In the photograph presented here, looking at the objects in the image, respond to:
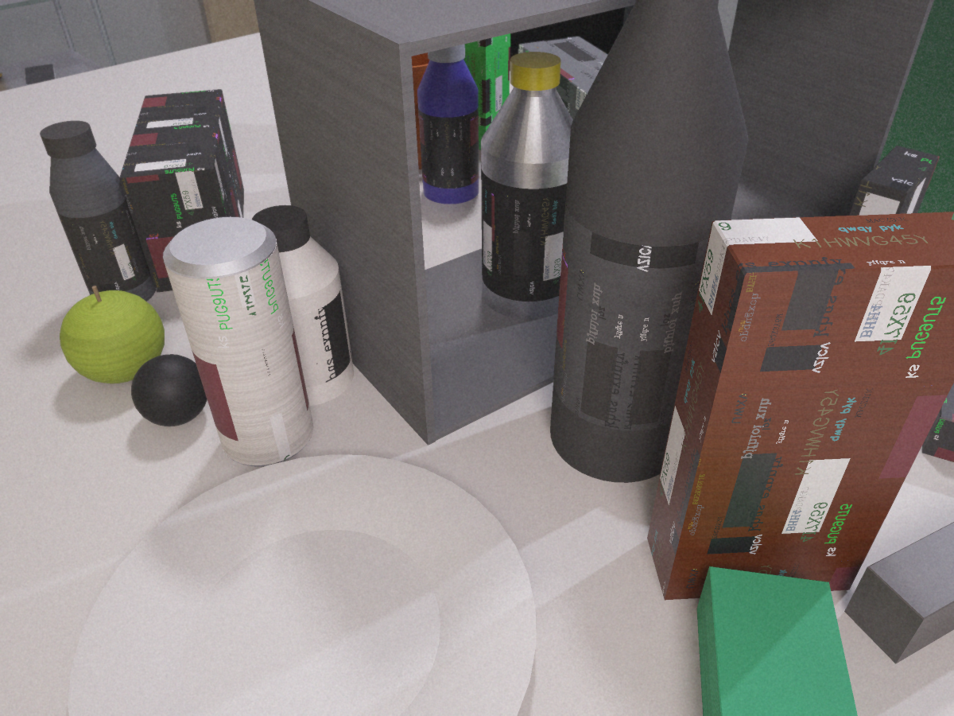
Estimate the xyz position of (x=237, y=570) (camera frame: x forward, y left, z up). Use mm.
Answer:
(376, 118, -104)

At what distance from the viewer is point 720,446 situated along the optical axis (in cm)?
30.0

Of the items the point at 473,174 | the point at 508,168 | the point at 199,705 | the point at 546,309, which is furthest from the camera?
the point at 473,174

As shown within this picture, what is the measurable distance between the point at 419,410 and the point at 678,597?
0.557 feet

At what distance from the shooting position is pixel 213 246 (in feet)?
1.193

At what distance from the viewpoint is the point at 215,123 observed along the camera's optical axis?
58.3 cm

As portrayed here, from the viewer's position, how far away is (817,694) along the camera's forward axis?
0.964 ft

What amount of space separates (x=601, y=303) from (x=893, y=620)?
18.7 centimetres

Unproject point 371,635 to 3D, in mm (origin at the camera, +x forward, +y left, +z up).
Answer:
(348, 48, -126)

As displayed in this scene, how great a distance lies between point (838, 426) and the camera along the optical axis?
0.296 metres

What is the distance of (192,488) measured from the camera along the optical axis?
42.3 cm

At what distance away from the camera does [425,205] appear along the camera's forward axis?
2.214 ft

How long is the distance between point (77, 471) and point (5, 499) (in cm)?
3.7

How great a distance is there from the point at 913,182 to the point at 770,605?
33.6 centimetres

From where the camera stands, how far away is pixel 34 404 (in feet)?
1.568

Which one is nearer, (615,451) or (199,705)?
(199,705)

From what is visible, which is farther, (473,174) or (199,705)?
(473,174)
